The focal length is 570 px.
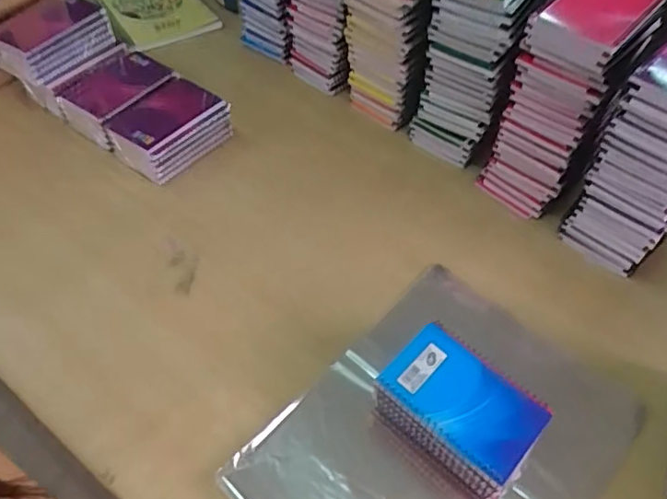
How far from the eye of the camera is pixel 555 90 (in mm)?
616

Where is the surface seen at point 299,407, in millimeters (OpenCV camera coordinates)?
(-32, 151, 553)

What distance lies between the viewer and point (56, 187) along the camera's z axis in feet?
2.303

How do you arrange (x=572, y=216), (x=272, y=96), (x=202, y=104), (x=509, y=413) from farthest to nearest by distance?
1. (x=272, y=96)
2. (x=202, y=104)
3. (x=572, y=216)
4. (x=509, y=413)

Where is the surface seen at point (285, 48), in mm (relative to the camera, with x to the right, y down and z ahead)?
(-79, -330, 921)

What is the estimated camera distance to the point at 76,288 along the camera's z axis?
2.068ft

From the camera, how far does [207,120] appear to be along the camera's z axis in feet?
2.503

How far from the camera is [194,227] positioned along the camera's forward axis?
2.321 feet

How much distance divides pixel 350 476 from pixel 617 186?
0.400m

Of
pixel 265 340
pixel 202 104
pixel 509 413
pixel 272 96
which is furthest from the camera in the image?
pixel 272 96

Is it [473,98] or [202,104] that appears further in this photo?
[202,104]

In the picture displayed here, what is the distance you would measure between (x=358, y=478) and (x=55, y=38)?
689mm

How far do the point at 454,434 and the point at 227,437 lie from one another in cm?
20.5

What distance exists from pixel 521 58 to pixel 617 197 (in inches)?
7.27

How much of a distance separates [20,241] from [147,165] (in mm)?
170

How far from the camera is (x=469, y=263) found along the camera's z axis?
0.663 meters

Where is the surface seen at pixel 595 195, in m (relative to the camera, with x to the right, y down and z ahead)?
(0.293, -0.061, 0.629)

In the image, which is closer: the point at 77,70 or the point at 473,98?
the point at 473,98

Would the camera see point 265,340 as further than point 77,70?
No

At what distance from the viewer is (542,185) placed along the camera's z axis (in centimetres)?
69.8

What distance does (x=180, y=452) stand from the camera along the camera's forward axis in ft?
1.705

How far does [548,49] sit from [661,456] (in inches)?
16.45

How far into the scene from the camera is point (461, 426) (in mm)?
484
